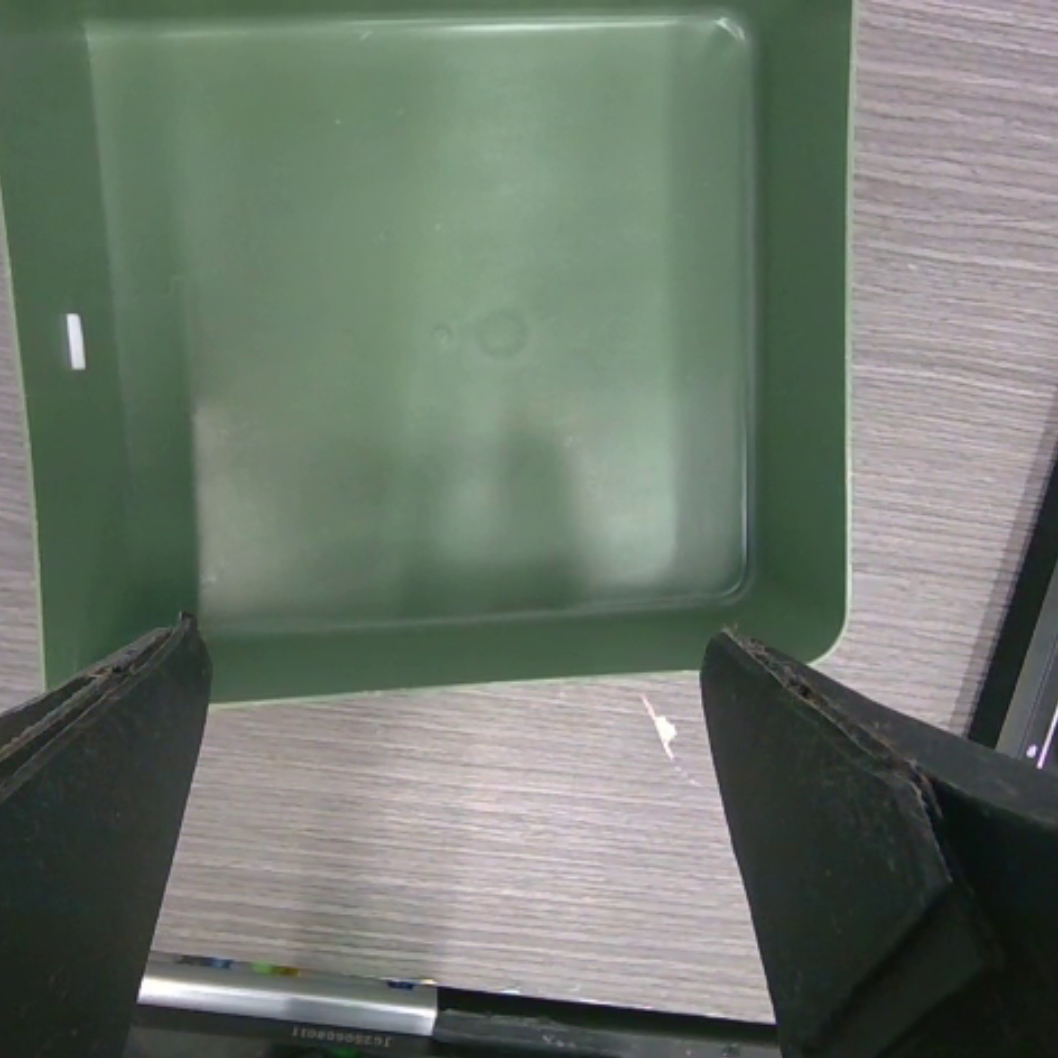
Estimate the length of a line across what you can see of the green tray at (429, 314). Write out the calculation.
True size ≈ 19.4 cm
Opposite edges: (21, 350), (846, 350)
Size in pixels = 846 - 21 = 825 px
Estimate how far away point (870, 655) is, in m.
0.282
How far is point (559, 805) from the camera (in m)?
0.285
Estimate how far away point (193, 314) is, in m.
0.256
